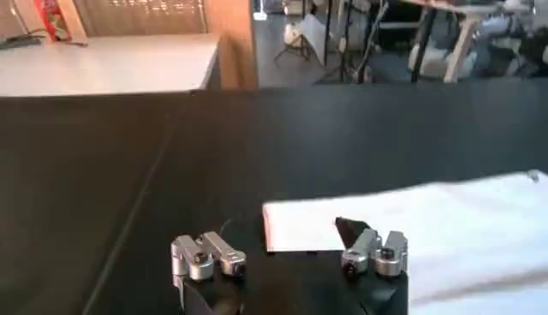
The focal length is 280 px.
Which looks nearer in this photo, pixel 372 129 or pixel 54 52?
pixel 372 129

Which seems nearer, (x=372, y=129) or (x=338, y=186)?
(x=338, y=186)

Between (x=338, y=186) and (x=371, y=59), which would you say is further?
(x=371, y=59)

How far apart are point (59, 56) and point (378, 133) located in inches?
39.91

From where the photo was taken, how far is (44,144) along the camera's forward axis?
1.528 feet

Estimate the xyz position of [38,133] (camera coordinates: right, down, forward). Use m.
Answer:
(-0.411, -0.042, 0.494)

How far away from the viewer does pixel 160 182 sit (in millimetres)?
383

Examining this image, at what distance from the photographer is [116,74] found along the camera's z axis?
2.478 ft

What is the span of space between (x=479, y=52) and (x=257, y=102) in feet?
10.860

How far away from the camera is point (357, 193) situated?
1.180 ft

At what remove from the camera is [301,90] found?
62.2cm

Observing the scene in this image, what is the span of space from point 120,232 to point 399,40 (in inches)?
170.51

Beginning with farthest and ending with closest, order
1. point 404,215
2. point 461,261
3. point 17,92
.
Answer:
point 17,92, point 404,215, point 461,261

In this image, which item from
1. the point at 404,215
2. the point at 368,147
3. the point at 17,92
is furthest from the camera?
the point at 17,92

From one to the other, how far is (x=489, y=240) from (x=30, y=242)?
0.469 meters

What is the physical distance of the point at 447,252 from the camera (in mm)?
256

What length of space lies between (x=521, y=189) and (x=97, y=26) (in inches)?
58.32

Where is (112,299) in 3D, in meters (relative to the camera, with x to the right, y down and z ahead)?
(-0.144, 0.128, 0.253)

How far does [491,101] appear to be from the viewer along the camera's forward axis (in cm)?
56.3

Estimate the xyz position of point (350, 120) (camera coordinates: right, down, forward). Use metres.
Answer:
(0.143, -0.068, 0.513)

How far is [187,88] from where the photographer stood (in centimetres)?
65.0

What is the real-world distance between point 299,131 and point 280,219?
20.6 centimetres

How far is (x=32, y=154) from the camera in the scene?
443 mm
